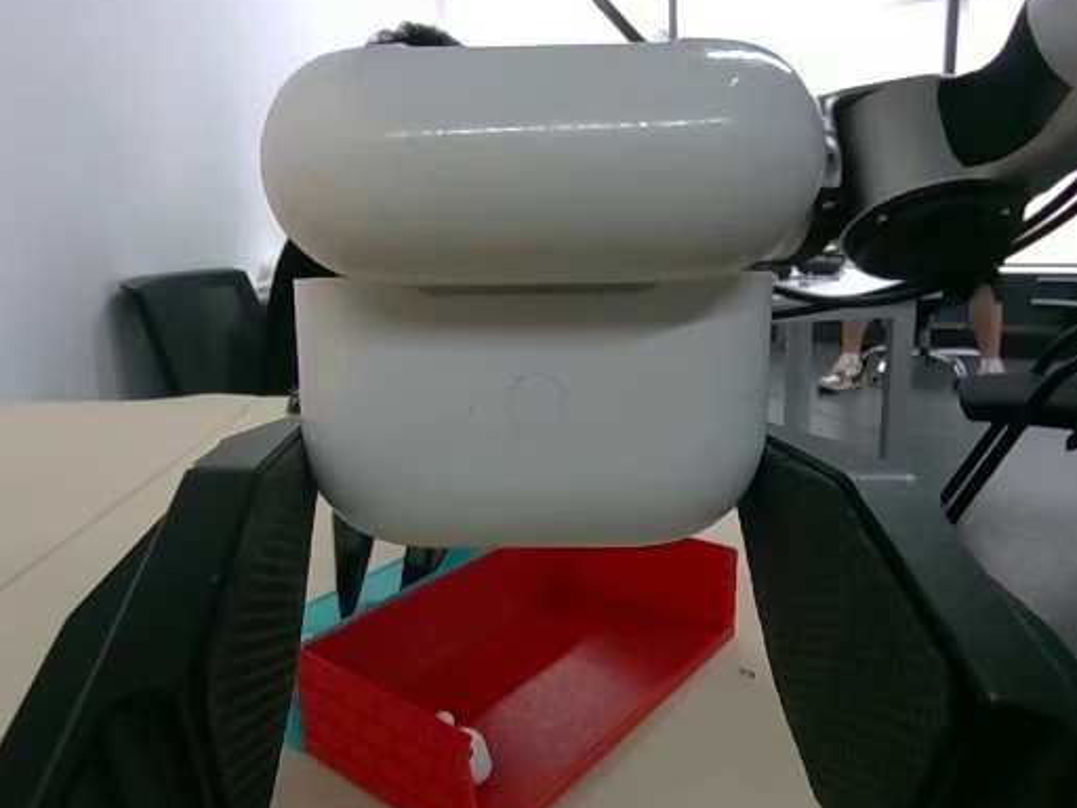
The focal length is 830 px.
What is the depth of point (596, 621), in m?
0.341
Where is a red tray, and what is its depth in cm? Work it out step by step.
Location: (550, 651)
Opposite edges: (448, 572), (611, 748)
Apparent size = √((611 − 448)² + (748 − 572)²) = 240 px
True size ≈ 8.7 cm
Distance = focal length × true size / apparent size = 830 × 8.7 / 240 = 30.1 cm
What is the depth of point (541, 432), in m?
0.087
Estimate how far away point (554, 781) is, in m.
0.254
